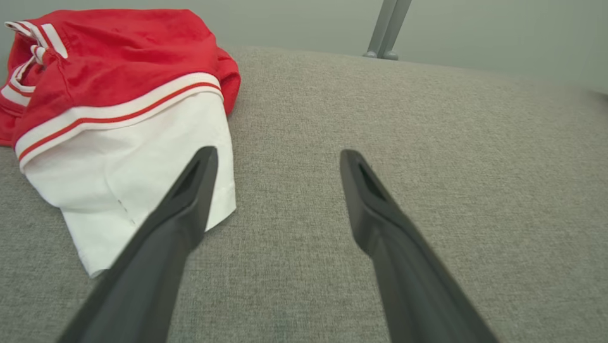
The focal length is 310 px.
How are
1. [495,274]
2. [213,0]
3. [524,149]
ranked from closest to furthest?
[495,274] → [524,149] → [213,0]

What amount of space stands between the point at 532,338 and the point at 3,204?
32.4cm

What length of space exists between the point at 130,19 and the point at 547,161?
416mm

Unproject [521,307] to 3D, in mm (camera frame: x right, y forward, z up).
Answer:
(128, 199, -80)

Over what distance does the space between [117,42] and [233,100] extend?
0.110m

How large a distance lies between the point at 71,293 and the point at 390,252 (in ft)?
0.541

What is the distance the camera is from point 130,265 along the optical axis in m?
0.062

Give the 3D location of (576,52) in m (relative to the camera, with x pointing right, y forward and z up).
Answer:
(0.699, 0.812, 0.304)

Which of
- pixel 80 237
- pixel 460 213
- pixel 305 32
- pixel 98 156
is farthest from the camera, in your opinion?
pixel 305 32

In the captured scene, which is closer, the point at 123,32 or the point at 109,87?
the point at 109,87

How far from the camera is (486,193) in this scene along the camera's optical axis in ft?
0.832

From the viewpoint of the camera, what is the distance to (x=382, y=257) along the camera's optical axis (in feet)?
0.250

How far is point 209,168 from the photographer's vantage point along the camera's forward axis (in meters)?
0.091

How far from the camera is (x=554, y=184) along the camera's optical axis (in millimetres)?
278

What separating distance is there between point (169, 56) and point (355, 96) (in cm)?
18.4

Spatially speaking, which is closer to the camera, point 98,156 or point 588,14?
point 98,156

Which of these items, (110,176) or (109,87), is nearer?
(110,176)

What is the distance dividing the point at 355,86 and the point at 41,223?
29.8 centimetres

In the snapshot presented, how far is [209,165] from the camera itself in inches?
3.58

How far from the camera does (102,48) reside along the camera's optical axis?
232 mm

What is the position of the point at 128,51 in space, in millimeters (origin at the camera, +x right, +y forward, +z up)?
(-146, 232, 100)

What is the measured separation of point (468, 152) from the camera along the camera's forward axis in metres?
0.285

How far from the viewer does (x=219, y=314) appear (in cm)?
16.1
